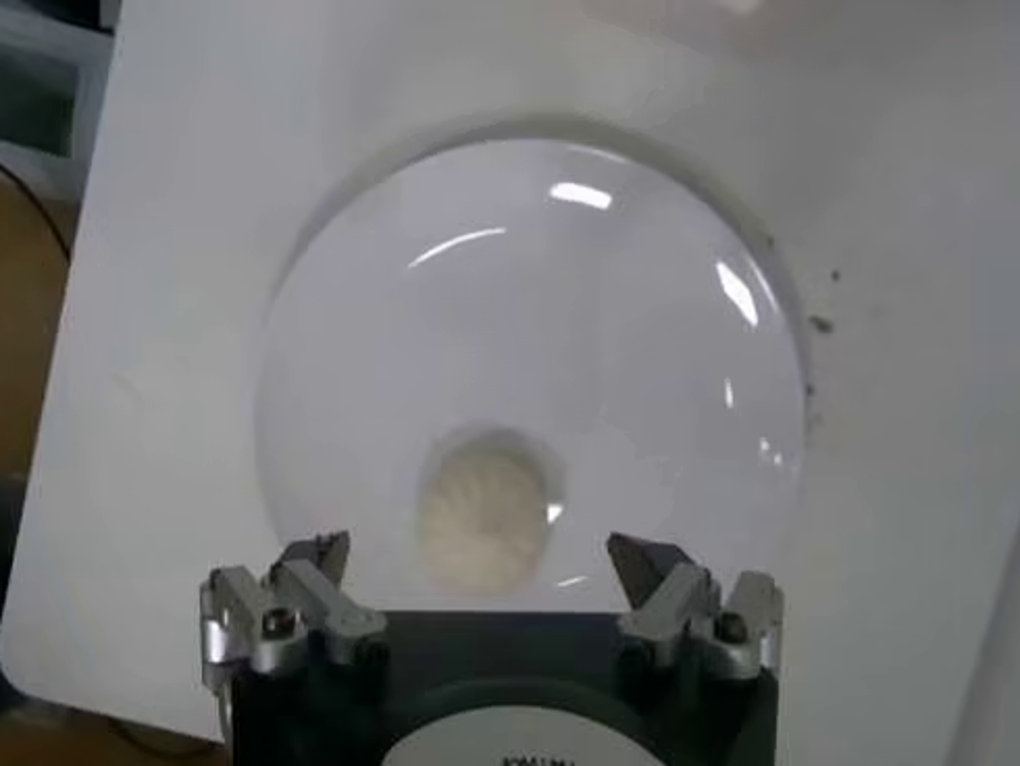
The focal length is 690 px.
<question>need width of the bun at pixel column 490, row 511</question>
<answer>Width-wise, the bun at pixel column 490, row 511 comes in at 7.4 cm.</answer>
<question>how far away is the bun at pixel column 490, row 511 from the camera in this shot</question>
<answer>The bun at pixel column 490, row 511 lies at roughly 38.2 cm from the camera.</answer>
